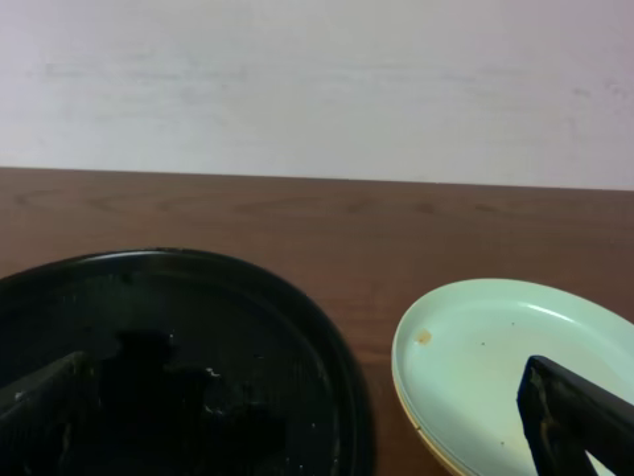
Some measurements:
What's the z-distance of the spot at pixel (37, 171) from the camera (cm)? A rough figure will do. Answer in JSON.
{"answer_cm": 60}
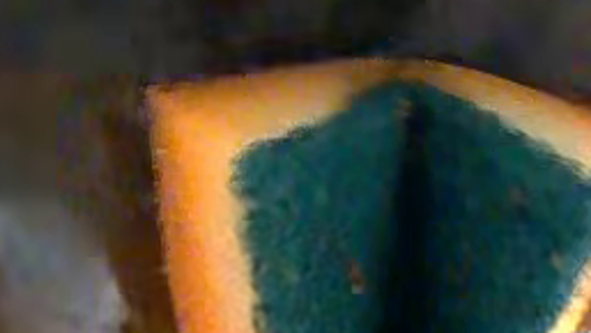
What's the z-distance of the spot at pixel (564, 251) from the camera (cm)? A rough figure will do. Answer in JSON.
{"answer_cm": 8}
